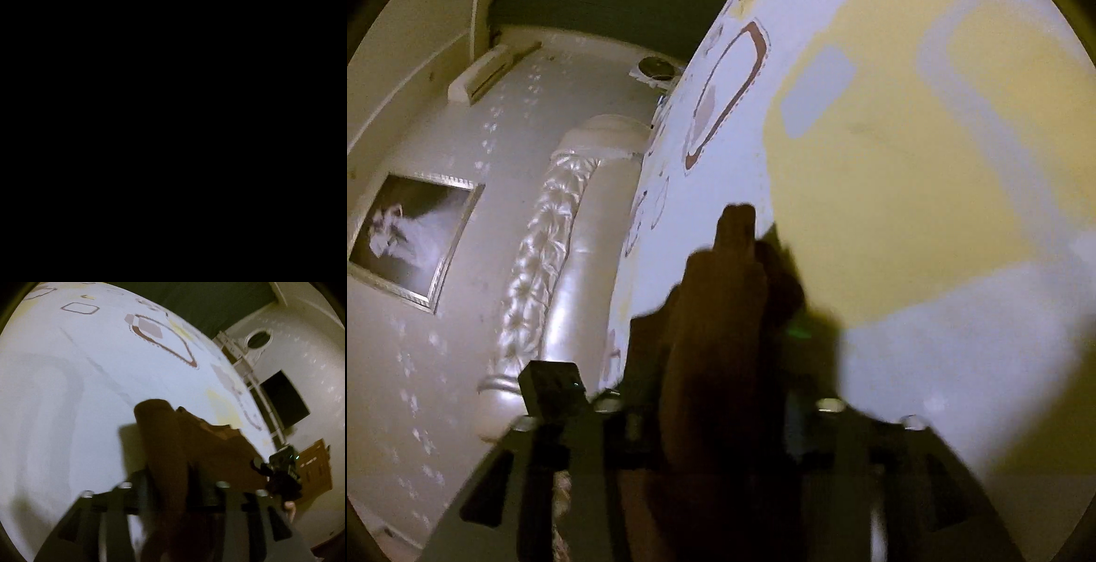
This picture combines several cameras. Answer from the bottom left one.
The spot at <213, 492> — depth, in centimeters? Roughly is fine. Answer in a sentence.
Relative to the camera, the spot at <213, 492> sits at a depth of 7 centimeters.
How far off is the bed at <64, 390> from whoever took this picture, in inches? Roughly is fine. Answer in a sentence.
From where the picture was taken, the bed at <64, 390> is about 3 inches away.
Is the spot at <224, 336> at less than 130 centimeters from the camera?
No.
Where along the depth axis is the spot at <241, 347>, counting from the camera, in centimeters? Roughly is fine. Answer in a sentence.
The spot at <241, 347> appears at a camera distance of 206 centimeters.
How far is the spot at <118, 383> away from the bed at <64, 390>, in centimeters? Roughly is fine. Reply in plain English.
Straight-line distance, the spot at <118, 383> to the bed at <64, 390>: 6 centimeters.
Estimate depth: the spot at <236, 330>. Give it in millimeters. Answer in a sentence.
The spot at <236, 330> has a depth from the camera of 2169 millimeters.
